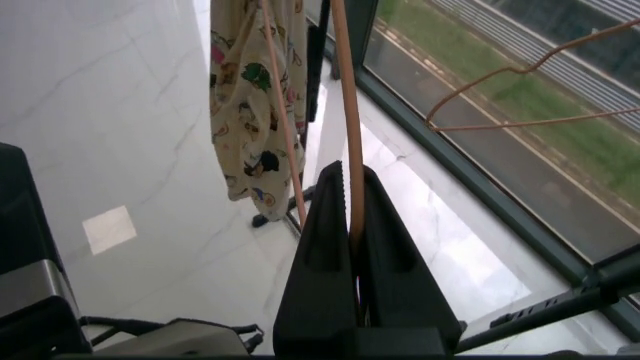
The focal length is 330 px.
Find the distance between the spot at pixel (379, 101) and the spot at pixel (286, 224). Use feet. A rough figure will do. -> About 3 ft, straight-line.
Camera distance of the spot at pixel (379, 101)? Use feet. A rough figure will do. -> It's roughly 6 ft from the lens.
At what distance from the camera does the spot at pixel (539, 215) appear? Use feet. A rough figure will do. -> 4 ft or so.
